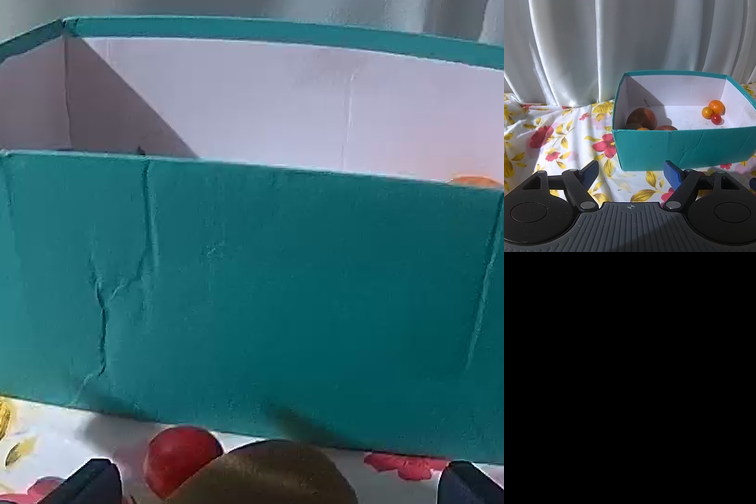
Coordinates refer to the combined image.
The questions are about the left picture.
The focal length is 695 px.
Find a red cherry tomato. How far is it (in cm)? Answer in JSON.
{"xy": [182, 459], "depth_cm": 21.9}
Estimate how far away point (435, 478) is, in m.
0.242
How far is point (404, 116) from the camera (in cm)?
38.3
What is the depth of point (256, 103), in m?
0.393
